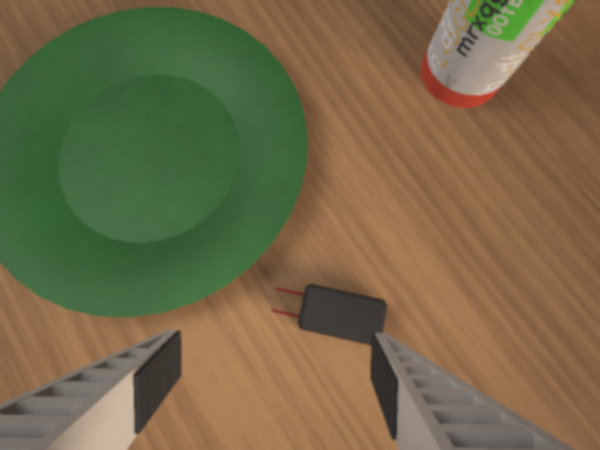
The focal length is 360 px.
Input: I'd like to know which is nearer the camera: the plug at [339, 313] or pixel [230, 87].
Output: plug at [339, 313]
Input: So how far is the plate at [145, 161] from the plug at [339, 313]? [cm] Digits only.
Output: 15.8
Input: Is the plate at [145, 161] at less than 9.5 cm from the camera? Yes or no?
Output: no
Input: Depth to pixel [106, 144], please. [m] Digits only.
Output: 0.239
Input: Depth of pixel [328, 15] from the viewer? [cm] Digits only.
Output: 26.6
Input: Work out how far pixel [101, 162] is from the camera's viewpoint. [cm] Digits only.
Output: 23.6
